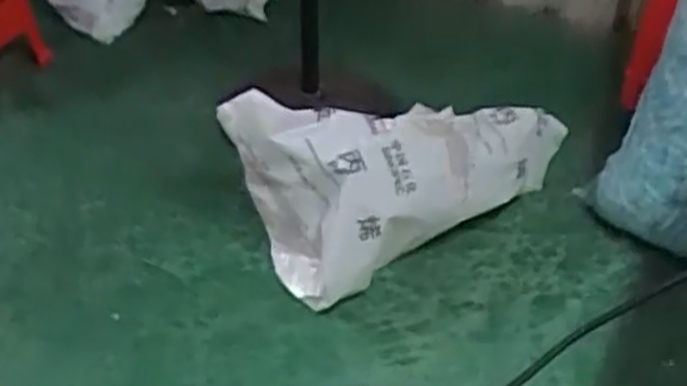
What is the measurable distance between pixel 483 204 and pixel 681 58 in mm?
404

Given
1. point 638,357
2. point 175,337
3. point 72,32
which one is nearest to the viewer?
point 638,357

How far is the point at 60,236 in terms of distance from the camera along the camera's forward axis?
5.678 feet

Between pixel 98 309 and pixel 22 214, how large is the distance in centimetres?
33.6

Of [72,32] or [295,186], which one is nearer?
[295,186]

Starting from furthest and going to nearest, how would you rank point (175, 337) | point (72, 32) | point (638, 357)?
point (72, 32) > point (175, 337) > point (638, 357)

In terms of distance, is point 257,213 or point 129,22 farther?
point 129,22

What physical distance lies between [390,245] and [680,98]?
1.778 ft

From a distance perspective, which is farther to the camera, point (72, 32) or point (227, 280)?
point (72, 32)

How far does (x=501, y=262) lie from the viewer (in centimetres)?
153.9

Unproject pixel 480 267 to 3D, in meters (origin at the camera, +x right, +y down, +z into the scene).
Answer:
(0.259, 0.140, 1.539)

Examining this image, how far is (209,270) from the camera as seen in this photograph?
152.6 cm

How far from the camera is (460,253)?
1.579 m

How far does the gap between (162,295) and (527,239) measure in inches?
27.46

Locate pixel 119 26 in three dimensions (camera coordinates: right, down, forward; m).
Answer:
(-0.634, -0.472, 2.340)

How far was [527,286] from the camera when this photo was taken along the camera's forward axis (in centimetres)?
148.8

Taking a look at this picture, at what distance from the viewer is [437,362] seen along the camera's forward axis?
1.386 metres

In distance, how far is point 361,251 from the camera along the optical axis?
140.1cm

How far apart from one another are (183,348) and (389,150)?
0.503 meters

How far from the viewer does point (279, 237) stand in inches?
60.08

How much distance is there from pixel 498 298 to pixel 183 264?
1.926 feet

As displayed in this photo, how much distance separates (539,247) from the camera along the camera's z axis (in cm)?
155.2

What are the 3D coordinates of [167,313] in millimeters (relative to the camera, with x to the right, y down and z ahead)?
(-319, 220, 1512)
